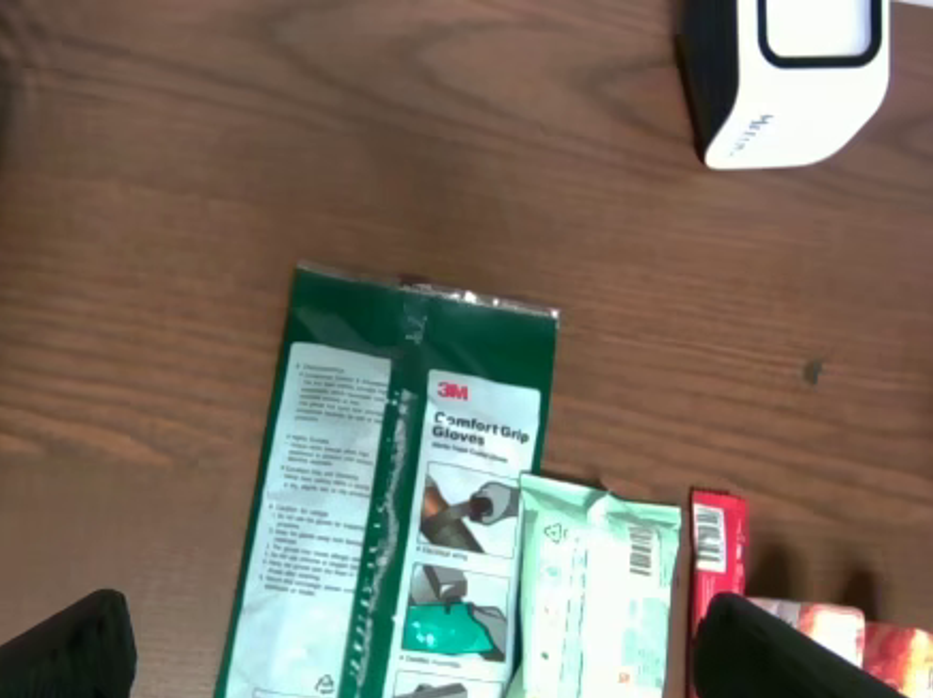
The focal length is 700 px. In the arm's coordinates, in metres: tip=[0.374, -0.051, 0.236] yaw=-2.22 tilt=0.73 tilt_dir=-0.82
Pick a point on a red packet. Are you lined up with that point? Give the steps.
Red packet: pixel (718, 511)
Spot straight below the gripper: (330, 588)
Error right in the picture ≈ 0.198 m
Error up in the picture ≈ 0.039 m
Picture right, in the arm's axes = (cos(yaw), sin(yaw)) = (cos(-2.22), sin(-2.22)) = (-0.605, -0.797)
Picture up, in the arm's axes = (-sin(yaw), cos(yaw)) = (0.797, -0.605)
Move = error right · picture right + error up · picture up = 0.198 · (-0.605, -0.797) + 0.039 · (0.797, -0.605) = (-0.089, -0.181) m
Goal = tip + move = (0.374, -0.051) + (-0.089, -0.181) = (0.285, -0.232) m
Length of the move = √((-0.089)² + (-0.181)²) = 0.202 m
Lined up (within 0.02 m)? 0.202 ≥ 0.02, so no
